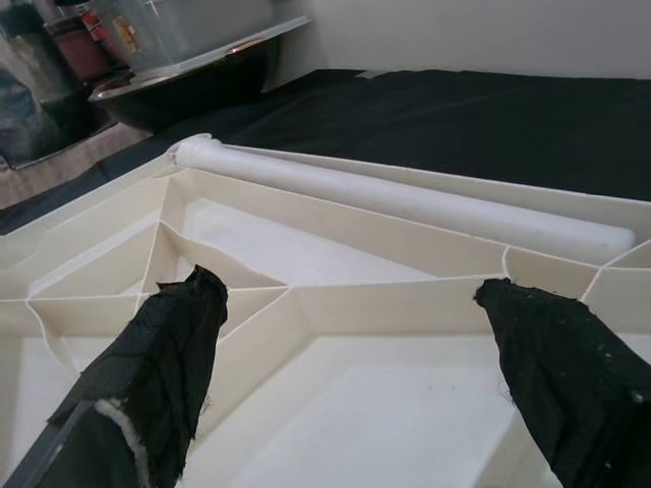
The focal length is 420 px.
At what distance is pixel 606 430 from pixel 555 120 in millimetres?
353

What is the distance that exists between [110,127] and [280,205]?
0.784 meters

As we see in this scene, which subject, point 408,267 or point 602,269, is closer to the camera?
point 602,269

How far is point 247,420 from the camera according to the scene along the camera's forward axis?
0.177 meters

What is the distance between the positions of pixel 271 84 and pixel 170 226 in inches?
23.26

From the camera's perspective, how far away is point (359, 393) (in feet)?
0.575

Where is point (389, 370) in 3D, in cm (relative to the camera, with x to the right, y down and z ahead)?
(2.6, 5.5, 18.2)

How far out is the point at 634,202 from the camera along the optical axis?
0.189 m

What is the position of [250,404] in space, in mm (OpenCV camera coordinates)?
(-35, 71, 183)

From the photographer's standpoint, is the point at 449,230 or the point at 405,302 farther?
the point at 449,230

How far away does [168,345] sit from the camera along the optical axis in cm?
7.1

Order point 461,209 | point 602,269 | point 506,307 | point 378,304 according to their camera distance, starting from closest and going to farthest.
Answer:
point 506,307 → point 602,269 → point 378,304 → point 461,209

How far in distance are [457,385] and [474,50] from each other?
18.47 inches

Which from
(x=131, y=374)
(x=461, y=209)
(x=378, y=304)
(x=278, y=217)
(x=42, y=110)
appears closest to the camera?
(x=131, y=374)

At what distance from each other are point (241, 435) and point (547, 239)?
0.545 ft

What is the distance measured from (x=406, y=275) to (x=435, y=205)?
46mm

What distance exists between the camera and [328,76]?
695mm

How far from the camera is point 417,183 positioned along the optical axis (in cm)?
25.9

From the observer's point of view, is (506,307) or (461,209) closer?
(506,307)

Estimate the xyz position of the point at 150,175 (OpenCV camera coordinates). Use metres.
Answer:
(-0.191, -0.074, 0.440)

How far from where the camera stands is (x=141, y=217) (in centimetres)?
39.4

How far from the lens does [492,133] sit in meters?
0.361

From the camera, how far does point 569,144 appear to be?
31.1 cm
